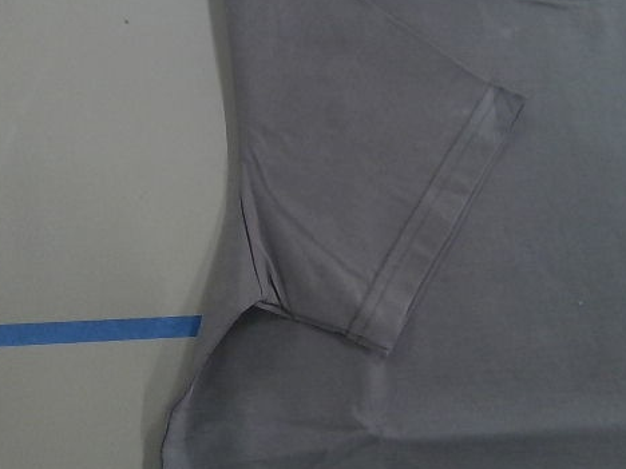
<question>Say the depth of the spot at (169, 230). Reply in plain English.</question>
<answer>From where the picture was taken, the spot at (169, 230) is about 30.9 centimetres away.</answer>
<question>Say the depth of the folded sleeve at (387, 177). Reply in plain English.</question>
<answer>From where the picture was taken, the folded sleeve at (387, 177) is about 33.9 centimetres away.</answer>
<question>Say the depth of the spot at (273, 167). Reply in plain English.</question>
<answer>From where the picture was taken, the spot at (273, 167) is about 32.8 centimetres away.</answer>
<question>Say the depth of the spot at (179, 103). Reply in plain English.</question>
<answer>From where the picture was taken, the spot at (179, 103) is about 32.6 centimetres away.</answer>
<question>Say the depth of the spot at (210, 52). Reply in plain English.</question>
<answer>From where the picture was taken, the spot at (210, 52) is about 33.7 centimetres away.</answer>
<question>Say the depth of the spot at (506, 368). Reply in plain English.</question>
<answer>From where the picture was taken, the spot at (506, 368) is about 32.6 centimetres away.</answer>
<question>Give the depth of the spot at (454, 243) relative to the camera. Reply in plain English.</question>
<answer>The spot at (454, 243) has a depth from the camera of 33.7 centimetres.</answer>
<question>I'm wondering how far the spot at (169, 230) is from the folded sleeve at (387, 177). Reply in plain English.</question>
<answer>The segment joining the folded sleeve at (387, 177) and the spot at (169, 230) has a length of 12.0 centimetres.</answer>
